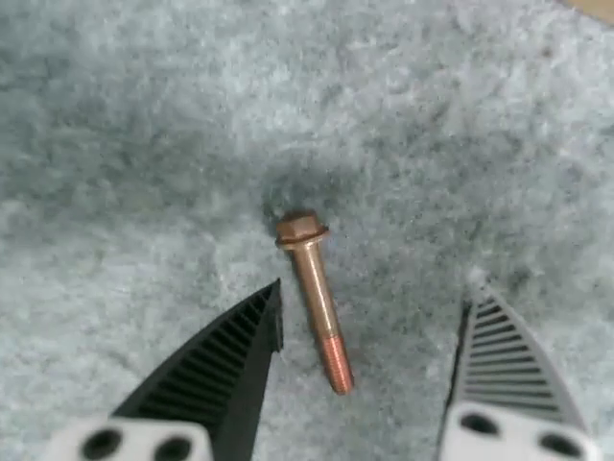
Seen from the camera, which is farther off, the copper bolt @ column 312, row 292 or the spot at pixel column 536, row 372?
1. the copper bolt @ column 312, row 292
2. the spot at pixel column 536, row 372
1. the copper bolt @ column 312, row 292
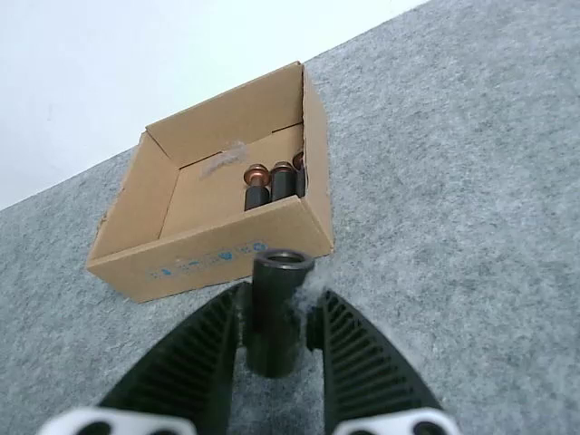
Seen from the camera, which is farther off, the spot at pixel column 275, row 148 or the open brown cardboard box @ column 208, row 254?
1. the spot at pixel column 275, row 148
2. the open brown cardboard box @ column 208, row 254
1. the spot at pixel column 275, row 148
